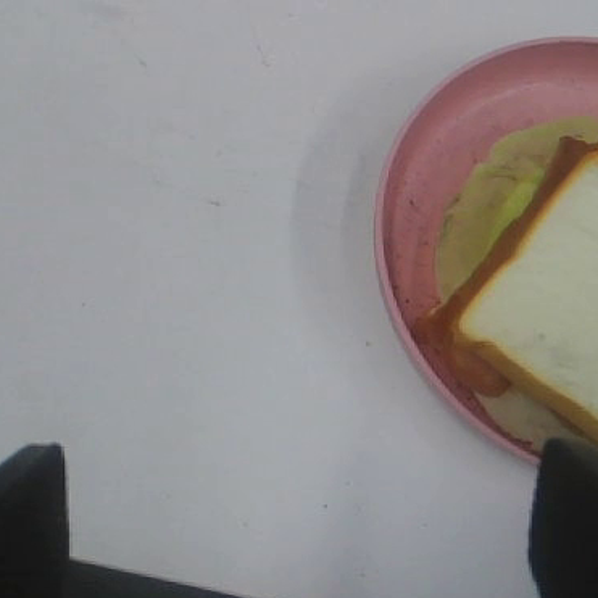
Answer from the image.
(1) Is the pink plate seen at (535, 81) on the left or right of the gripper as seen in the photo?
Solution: Right.
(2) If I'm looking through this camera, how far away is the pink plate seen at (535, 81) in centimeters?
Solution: About 38.8 centimetres.
